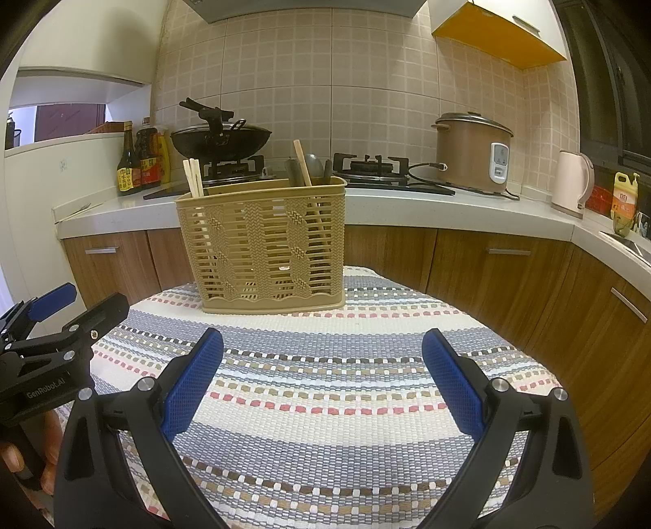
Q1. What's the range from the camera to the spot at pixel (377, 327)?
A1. 10.4 in

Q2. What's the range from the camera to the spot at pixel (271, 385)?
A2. 7.9 in

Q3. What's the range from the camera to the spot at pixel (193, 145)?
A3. 21.5 in

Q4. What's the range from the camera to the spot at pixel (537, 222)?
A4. 15.9 in

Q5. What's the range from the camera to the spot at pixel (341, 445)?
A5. 5.8 in

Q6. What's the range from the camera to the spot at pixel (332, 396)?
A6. 7.4 in

